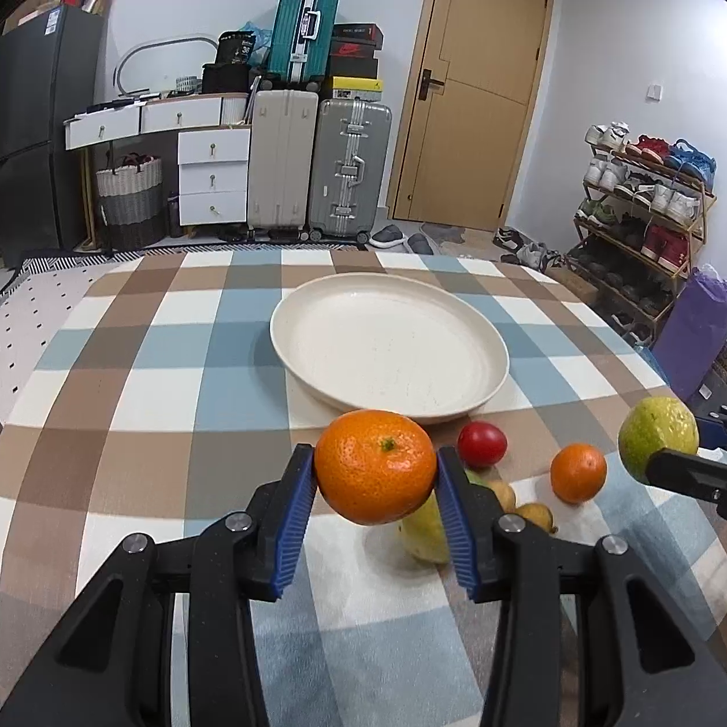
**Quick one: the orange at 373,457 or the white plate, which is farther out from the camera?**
white plate

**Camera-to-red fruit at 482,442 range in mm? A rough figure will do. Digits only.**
209

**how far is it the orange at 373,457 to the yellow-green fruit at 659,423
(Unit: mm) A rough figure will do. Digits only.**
141

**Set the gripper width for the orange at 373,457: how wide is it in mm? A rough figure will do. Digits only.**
39

